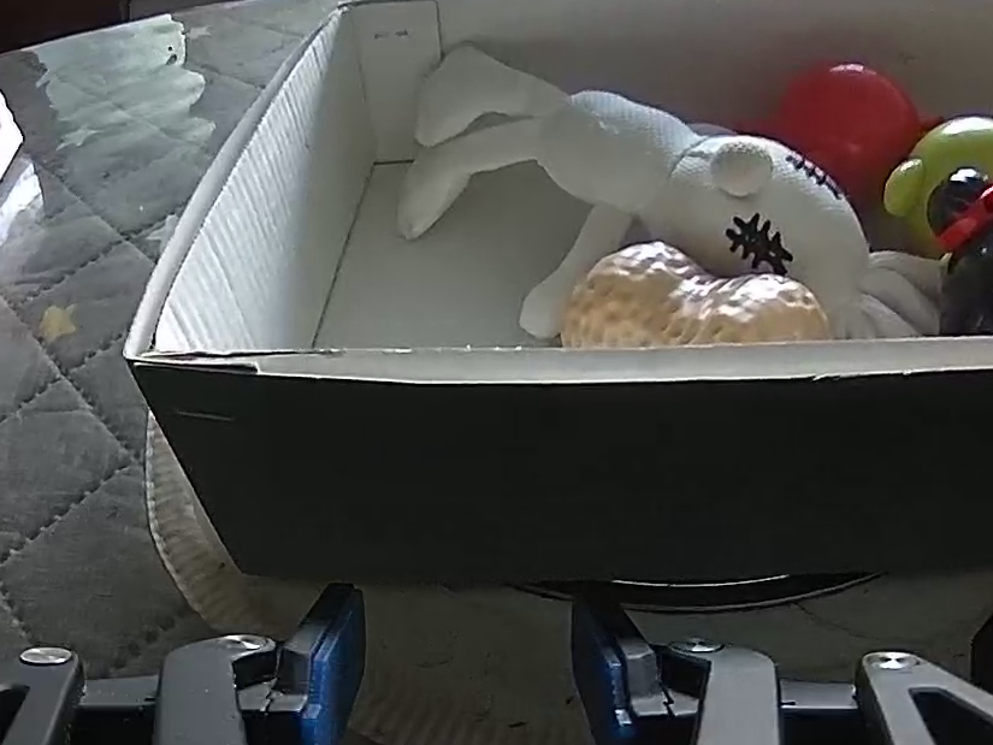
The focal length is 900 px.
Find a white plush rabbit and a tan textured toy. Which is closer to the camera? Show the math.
White plush rabbit: pixel (657, 169), depth ≈ 23.4 cm
Tan textured toy: pixel (691, 306), depth ≈ 20.1 cm
Comparison: 20.1 < 23.4
Closer: tan textured toy
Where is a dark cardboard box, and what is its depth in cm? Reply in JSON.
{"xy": [755, 443], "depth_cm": 15.4}
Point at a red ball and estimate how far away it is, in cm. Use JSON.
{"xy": [851, 123], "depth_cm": 25.3}
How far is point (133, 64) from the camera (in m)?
0.486
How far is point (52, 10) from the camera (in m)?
2.063
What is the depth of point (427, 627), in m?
0.196
